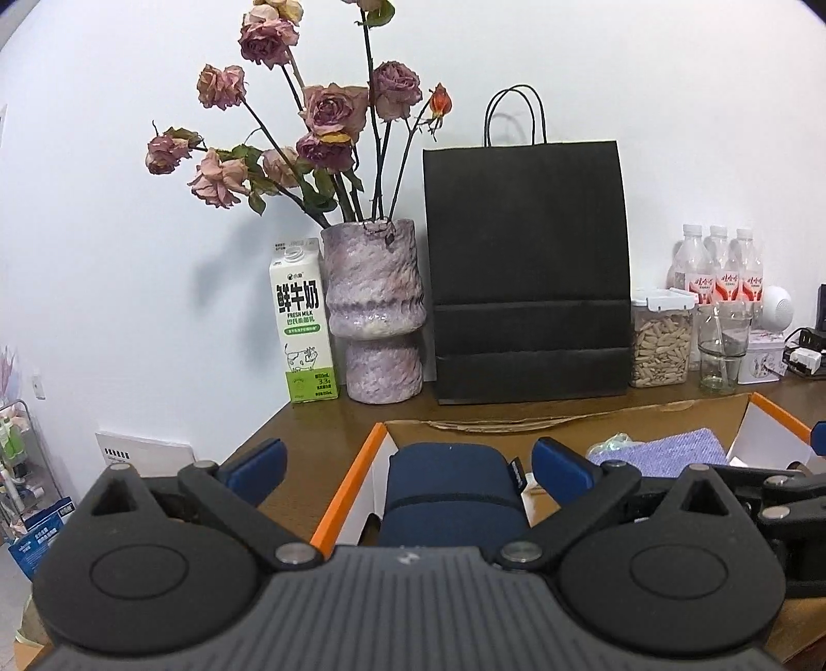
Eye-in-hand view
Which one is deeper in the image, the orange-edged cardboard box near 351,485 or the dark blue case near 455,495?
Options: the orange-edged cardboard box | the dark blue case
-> the orange-edged cardboard box
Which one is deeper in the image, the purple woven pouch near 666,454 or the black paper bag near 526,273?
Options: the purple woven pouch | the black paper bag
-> the black paper bag
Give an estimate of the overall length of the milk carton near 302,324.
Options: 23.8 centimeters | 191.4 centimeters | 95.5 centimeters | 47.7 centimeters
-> 23.8 centimeters
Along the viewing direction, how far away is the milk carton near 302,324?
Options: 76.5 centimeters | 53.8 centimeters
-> 53.8 centimeters
